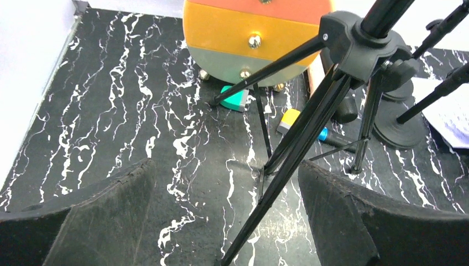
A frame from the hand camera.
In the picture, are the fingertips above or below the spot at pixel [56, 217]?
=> above
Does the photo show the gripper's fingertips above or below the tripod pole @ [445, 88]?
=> below
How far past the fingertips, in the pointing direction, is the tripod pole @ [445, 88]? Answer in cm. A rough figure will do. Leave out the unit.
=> 23
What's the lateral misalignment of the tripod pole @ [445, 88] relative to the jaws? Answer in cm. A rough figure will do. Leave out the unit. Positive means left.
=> -36
